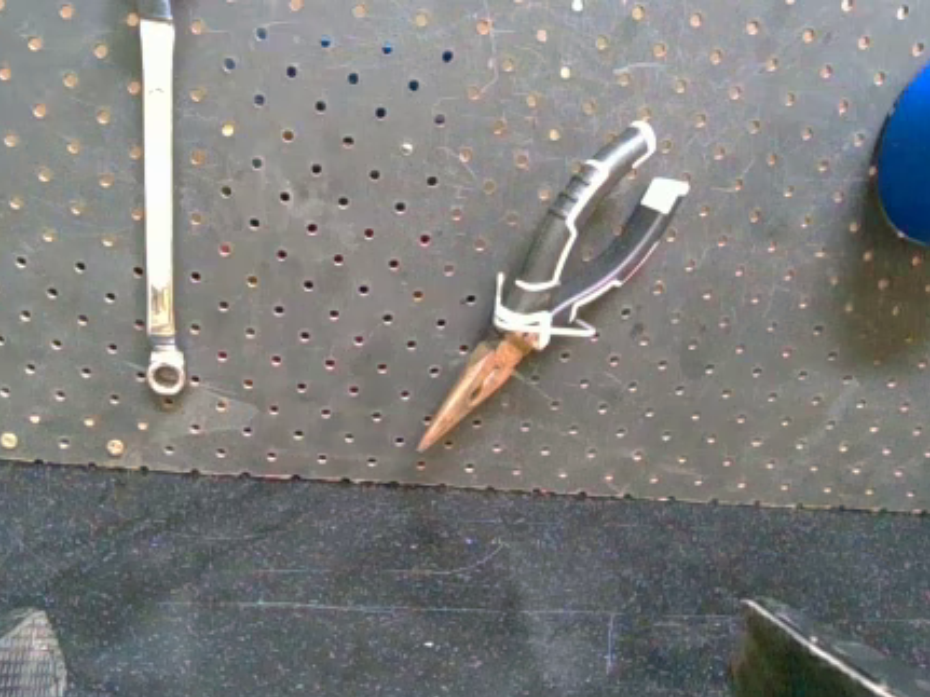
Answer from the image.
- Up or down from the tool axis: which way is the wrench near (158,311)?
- Down
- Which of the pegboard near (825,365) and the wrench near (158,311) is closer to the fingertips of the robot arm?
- The wrench
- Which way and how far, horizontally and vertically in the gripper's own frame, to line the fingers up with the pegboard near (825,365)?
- 22.8 cm right and 7.5 cm down
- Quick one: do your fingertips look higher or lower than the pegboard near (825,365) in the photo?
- Lower
